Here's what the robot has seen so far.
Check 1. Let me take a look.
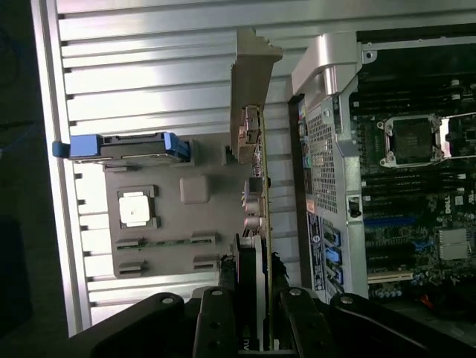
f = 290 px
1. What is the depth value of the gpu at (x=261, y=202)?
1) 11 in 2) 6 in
2) 6 in
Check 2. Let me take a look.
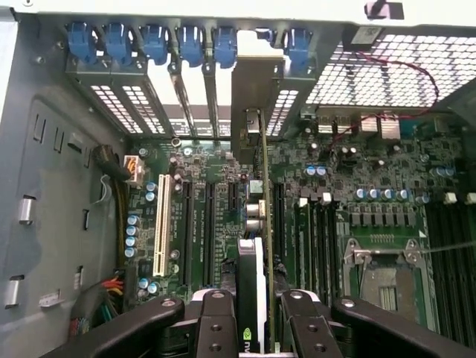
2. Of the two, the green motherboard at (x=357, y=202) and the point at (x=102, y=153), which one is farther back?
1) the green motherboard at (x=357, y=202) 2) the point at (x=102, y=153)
1) the green motherboard at (x=357, y=202)
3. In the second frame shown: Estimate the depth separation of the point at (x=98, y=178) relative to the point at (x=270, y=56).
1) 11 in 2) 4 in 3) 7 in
2) 4 in
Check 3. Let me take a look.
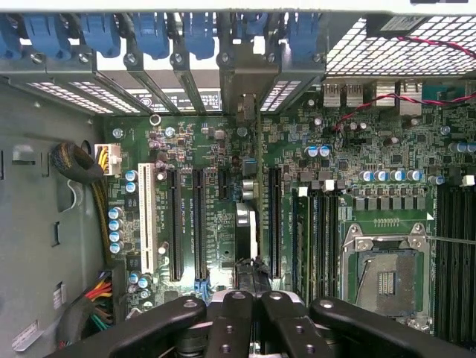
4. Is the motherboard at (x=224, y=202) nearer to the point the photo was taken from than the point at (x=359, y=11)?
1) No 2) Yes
1) No
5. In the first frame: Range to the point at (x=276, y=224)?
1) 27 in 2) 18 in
2) 18 in
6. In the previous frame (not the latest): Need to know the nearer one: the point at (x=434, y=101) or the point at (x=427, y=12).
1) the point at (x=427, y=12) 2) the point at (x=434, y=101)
1) the point at (x=427, y=12)
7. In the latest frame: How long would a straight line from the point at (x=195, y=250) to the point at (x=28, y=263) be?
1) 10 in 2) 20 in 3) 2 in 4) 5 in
4) 5 in
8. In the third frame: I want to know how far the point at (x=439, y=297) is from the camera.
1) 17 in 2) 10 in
2) 10 in
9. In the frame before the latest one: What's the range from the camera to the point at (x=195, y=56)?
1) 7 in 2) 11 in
1) 7 in
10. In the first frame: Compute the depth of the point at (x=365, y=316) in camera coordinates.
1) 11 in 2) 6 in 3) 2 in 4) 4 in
4) 4 in
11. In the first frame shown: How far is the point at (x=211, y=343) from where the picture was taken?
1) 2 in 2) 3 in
2) 3 in
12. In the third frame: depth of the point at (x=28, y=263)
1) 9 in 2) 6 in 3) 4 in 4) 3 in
2) 6 in
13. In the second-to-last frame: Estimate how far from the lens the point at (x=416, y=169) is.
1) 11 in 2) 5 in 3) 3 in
1) 11 in
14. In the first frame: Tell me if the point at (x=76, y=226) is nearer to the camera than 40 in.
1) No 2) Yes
2) Yes
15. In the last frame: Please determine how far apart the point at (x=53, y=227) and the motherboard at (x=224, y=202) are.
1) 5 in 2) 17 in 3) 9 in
1) 5 in
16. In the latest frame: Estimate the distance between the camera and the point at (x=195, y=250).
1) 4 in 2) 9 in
2) 9 in
